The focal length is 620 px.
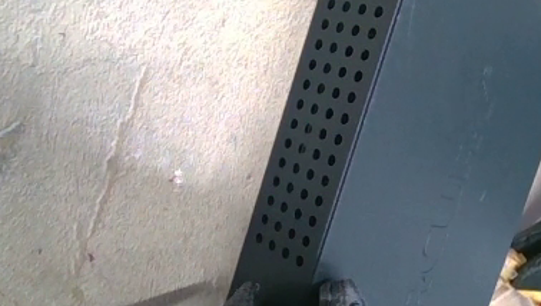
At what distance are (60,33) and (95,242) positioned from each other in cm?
4.2

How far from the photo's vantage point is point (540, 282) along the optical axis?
0.244 meters

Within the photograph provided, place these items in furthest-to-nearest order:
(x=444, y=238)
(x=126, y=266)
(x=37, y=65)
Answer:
(x=444, y=238) → (x=126, y=266) → (x=37, y=65)

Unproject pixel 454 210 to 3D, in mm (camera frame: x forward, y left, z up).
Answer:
(168, -52, -16)

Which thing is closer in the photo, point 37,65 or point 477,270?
point 37,65

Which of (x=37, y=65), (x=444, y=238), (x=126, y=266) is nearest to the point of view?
(x=37, y=65)

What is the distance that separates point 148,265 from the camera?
0.458ft

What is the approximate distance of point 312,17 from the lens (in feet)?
0.496

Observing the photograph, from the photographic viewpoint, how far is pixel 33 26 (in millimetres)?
111

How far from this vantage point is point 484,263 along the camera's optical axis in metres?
0.188

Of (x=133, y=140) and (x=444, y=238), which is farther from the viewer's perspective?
(x=444, y=238)

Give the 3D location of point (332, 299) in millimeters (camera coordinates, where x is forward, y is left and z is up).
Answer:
(123, -13, -30)

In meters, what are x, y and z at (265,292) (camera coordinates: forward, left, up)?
(0.148, 0.001, -0.034)

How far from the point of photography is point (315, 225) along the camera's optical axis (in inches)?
5.52

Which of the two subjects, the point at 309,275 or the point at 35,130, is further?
the point at 309,275

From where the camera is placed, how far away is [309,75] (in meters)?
0.149

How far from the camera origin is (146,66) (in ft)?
0.417

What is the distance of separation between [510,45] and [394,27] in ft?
0.160

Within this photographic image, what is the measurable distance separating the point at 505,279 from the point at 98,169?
193 mm

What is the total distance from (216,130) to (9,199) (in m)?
0.046

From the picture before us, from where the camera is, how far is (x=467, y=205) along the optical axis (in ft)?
0.564

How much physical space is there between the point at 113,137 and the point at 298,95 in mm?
46

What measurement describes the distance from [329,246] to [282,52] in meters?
0.047
